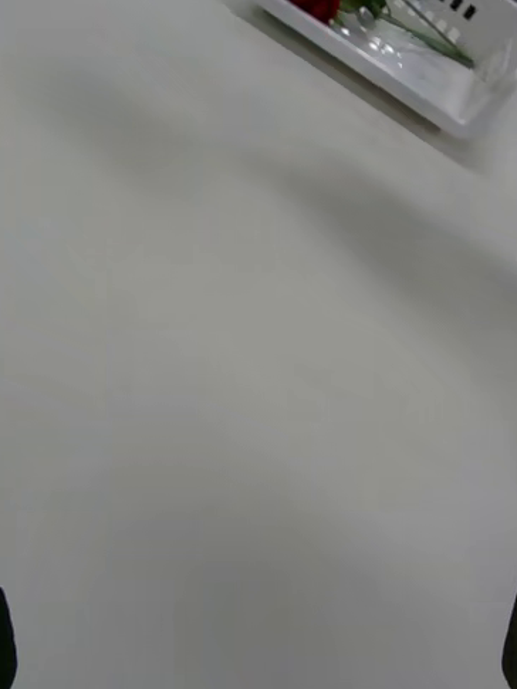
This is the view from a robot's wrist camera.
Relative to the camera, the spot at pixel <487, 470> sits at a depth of 489 millimeters.
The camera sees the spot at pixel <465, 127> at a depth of 702 millimeters.
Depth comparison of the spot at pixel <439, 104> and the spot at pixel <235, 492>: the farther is the spot at pixel <439, 104>.
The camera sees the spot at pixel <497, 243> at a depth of 672 millimeters.
